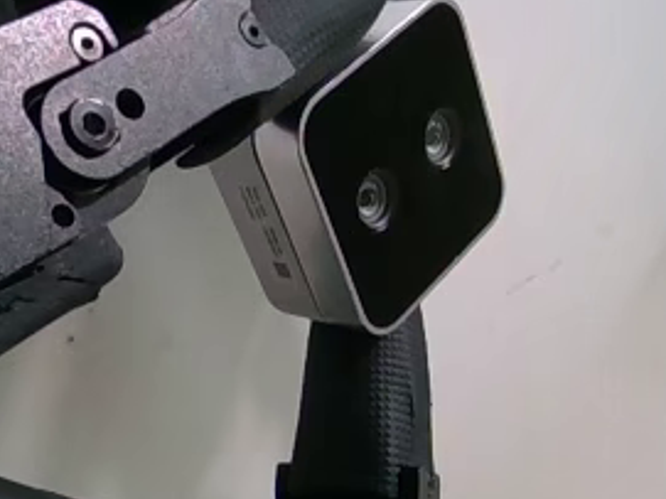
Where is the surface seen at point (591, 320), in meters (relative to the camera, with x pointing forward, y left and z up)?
(0.803, -0.204, -0.059)

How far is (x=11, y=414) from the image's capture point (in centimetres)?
28.0

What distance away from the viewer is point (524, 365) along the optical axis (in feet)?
2.29

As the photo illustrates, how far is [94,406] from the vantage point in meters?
0.31

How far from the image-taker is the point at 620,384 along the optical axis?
3.690 feet

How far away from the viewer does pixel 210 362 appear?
363 mm

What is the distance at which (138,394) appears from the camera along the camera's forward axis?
32.9 cm

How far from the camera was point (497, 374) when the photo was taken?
25.95 inches

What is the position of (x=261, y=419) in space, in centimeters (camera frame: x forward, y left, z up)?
(40.3, 3.0, -7.2)

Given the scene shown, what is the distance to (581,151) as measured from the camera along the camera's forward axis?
0.68 m

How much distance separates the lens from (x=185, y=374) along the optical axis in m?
0.35

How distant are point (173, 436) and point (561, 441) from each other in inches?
21.36

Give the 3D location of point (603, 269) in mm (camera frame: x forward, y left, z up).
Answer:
(791, -210, -17)
